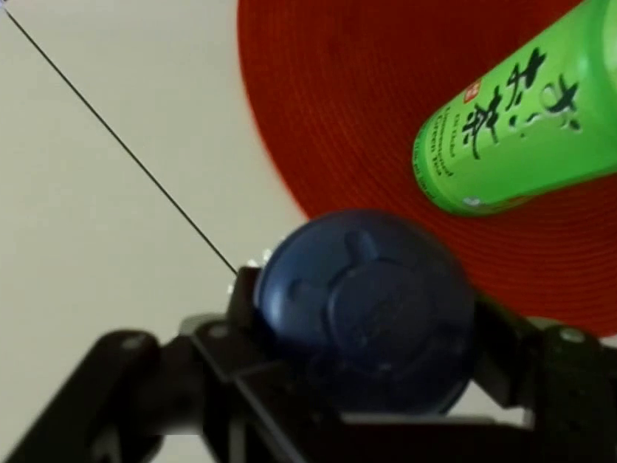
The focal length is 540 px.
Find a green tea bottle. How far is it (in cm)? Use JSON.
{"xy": [595, 105], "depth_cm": 17.7}
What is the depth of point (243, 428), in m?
0.099
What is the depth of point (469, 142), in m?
0.248
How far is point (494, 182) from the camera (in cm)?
25.0
